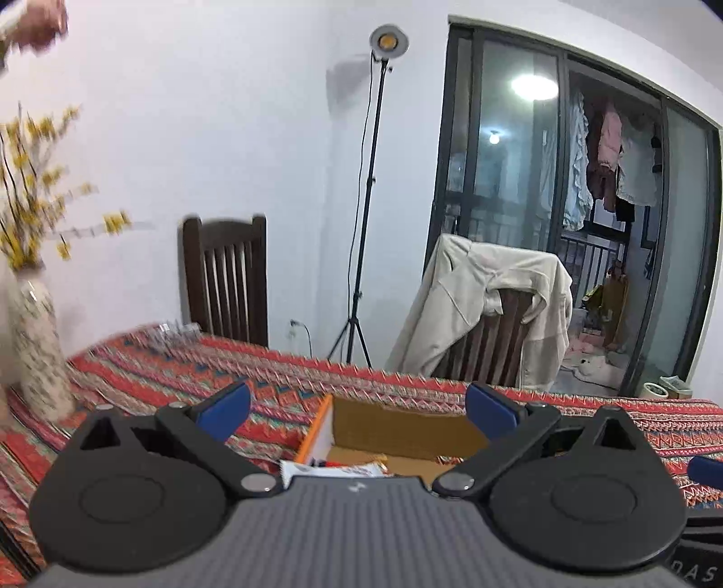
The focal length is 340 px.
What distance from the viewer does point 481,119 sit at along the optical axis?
5.526 feet

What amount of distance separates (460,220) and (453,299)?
3.026ft

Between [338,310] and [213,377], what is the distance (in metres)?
1.381

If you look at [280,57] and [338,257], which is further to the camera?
[338,257]

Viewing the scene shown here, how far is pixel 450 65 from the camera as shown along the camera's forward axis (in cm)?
162.2

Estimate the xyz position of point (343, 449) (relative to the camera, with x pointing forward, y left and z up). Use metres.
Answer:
(0.370, 0.018, -0.173)

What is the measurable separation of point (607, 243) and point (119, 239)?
4372 millimetres

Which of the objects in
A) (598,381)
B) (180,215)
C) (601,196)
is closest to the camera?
(180,215)

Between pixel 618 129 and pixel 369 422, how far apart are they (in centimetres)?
290.7

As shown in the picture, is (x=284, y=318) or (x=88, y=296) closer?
(x=88, y=296)

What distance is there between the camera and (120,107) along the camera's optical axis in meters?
0.425

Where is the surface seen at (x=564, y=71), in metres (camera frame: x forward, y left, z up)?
(1.470, -1.305, 1.460)

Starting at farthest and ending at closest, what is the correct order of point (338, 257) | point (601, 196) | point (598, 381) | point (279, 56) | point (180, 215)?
1. point (601, 196)
2. point (598, 381)
3. point (338, 257)
4. point (279, 56)
5. point (180, 215)

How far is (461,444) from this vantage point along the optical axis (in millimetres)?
354

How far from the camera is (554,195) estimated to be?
5.622 feet

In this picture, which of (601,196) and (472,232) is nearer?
(472,232)

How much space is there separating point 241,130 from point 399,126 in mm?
1026

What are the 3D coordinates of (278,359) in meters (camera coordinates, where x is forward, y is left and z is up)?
(0.580, 0.142, -0.103)

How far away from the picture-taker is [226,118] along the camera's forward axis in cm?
77.3

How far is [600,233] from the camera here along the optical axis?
3.117 meters

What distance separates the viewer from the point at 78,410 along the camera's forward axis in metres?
0.308

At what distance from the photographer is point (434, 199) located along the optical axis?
1.802m

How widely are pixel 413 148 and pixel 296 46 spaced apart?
0.844 m
